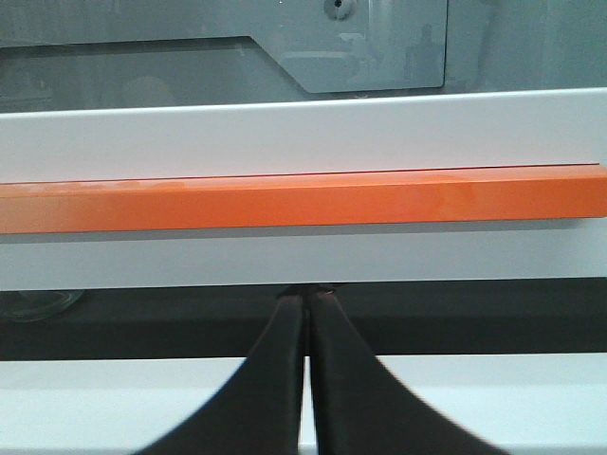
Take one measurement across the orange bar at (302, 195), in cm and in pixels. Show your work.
Actual span ≈ 2.7 cm
Edges: (302, 174), (304, 225)
Span in the image = √((304 − 302)² + (225 − 174)²) = 51 px
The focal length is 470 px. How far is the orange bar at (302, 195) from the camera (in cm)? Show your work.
Distance from the camera = focal length × actual span / span in the image = 470 × 2.7 / 51 = 24.9 cm
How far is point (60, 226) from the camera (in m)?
0.238
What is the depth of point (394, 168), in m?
0.244
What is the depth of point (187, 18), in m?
0.902
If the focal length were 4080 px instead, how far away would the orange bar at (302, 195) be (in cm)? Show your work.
Distance from the camera = focal length × actual span / span in the image = 4080 × 2.7 / 51 = 216.0 cm
